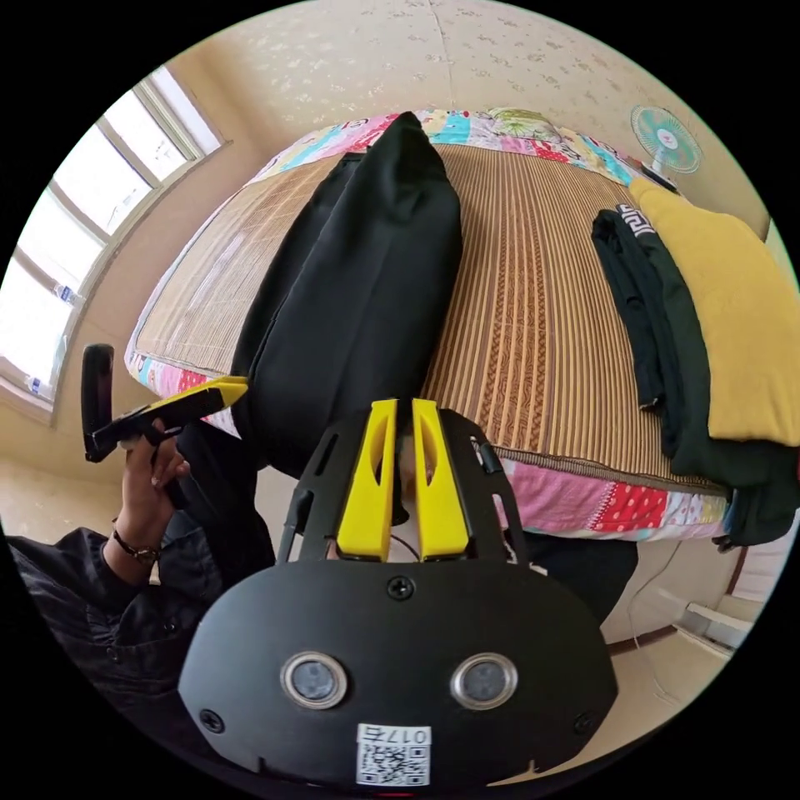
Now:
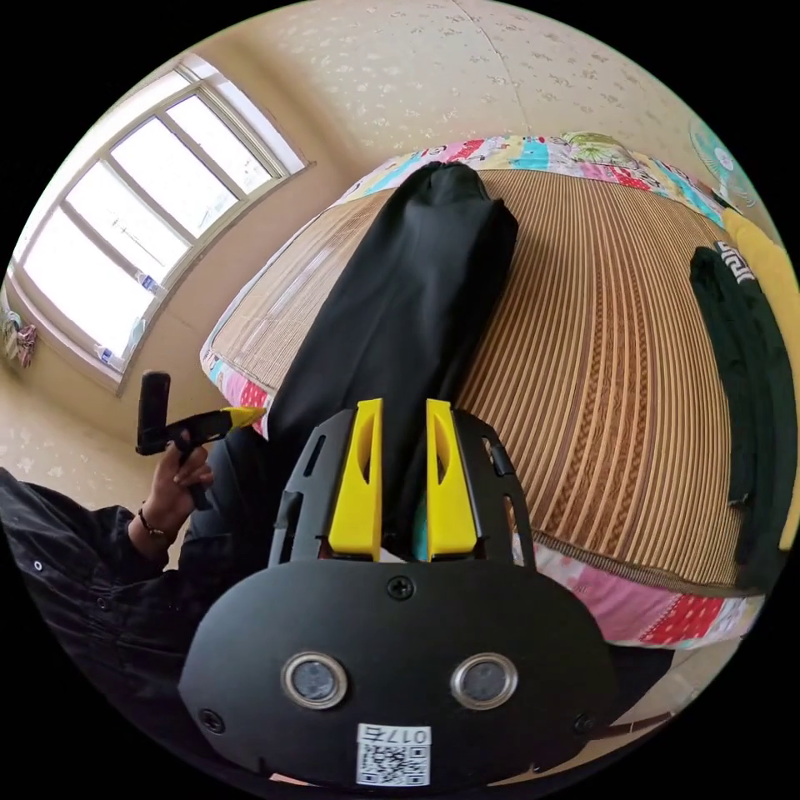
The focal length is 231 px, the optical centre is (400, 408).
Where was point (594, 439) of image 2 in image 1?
[503, 364]
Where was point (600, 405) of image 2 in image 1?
[505, 338]
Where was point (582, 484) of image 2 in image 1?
[498, 399]
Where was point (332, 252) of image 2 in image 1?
[249, 234]
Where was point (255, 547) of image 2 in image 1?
[225, 534]
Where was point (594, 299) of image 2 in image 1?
[498, 256]
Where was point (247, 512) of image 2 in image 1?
[209, 501]
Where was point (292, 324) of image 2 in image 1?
[220, 307]
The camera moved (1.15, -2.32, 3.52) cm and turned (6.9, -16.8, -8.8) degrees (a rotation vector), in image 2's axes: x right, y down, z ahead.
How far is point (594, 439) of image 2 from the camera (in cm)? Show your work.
Match in image 1: (503, 364)
Lens distortion: too large to triangulate
Depth ~ 14.5 cm
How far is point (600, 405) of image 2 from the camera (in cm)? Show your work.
Match in image 1: (505, 338)
Lens distortion: too large to triangulate
Depth ~ 15.2 cm
